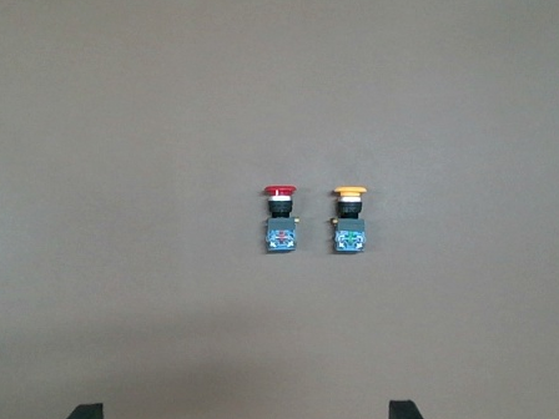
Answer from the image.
Q: What's the range from the camera to the surface at <411, 339>? I need it in meters. Reply in plain English.
A: The depth is 0.589 m.
Q: depth of the surface at <181, 287>
I need it in meters. Reply in plain English.
A: Looks like 0.591 m.
Q: I want to know how far the surface at <248, 257> is from the camera. I need it in meters. Reply in plain English.
A: It's roughly 0.595 m from the lens.
Q: Tell me how far it is between the surface at <552, 21> and the surface at <411, 339>. I need it in meters. Reply in plain English.
A: I get 0.439 m.
Q: What's the z-distance of the surface at <246, 70> from the camera? I need it in meters. Reply in plain English.
A: Roughly 0.611 m.
